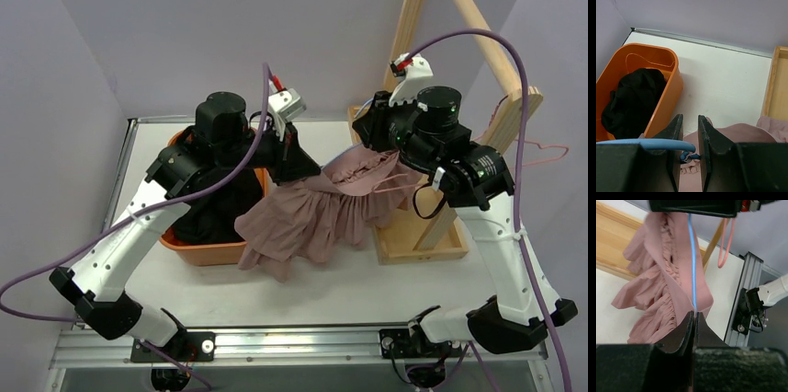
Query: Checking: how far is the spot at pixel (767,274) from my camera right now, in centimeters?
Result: 76.1 centimeters.
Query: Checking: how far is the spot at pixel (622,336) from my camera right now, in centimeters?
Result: 49.6 centimeters.
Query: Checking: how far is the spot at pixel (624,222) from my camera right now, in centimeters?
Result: 64.2 centimeters.
